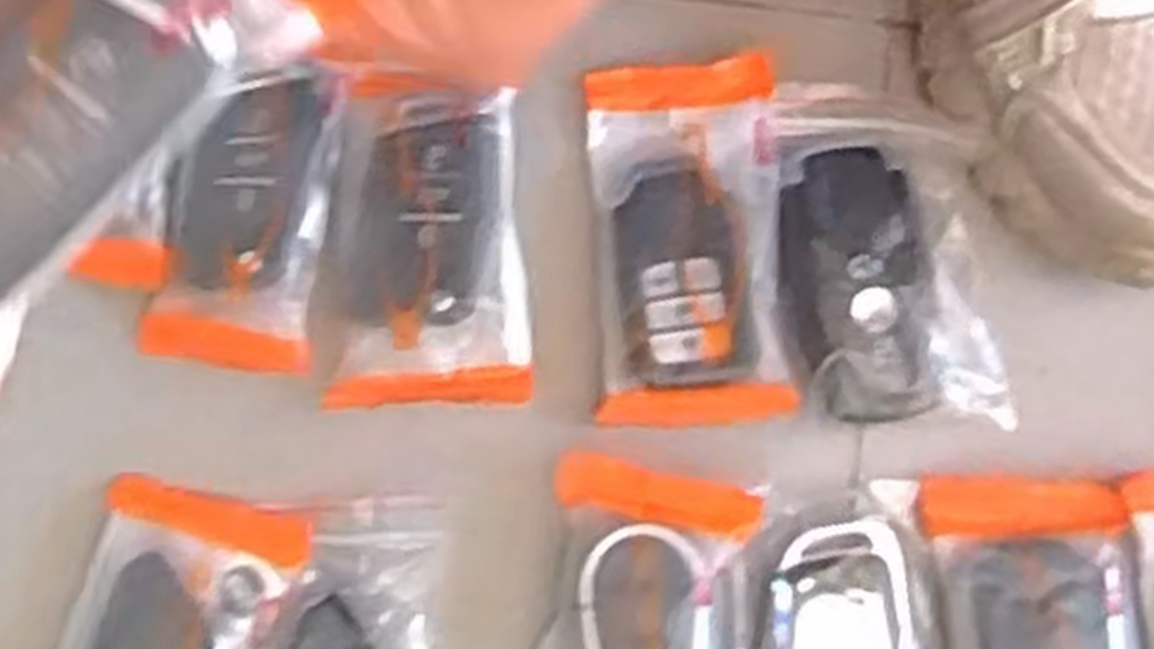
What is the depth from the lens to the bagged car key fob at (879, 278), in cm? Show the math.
Opposite edges: (855, 89), (868, 426)
True size parallel to the image plane ≈ 9.2 cm
Size in the image = √((868 - 855)² + (426 - 89)²) = 337 px
Focal length ≈ 1400 px
Distance = focal length · true size / size in the image = 1400 · 9.2 / 337 = 38.2 cm
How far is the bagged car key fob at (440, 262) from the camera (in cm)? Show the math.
Opposite edges: (431, 86), (414, 405)
True size parallel to the image plane ≈ 8.7 cm
Size in the image = √((431 - 414)² + (405 - 86)²) = 319 px
Distance = focal length · true size / size in the image = 1400 · 8.7 / 319 = 38.2 cm
